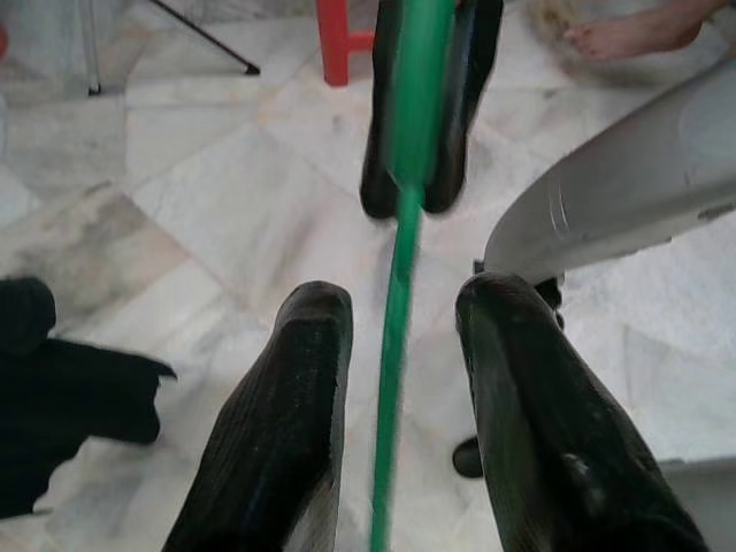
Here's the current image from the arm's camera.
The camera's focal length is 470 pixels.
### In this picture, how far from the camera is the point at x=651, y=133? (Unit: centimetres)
26.6 cm

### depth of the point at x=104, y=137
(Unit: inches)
43.2 in

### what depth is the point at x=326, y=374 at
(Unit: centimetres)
6.7 cm

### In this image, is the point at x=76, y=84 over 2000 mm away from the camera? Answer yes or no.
no

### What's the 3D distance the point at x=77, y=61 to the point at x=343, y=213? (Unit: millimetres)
826 mm

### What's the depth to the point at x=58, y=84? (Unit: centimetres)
115.8 cm

